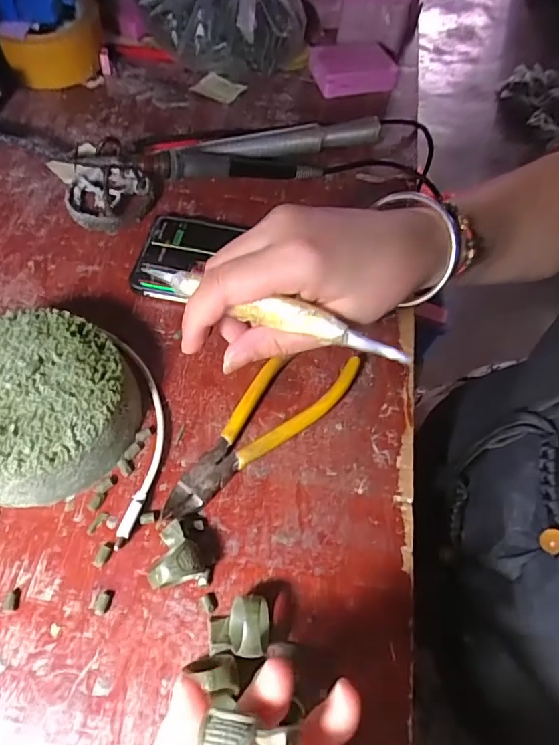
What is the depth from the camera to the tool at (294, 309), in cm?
26.2
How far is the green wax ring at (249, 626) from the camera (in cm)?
23.5
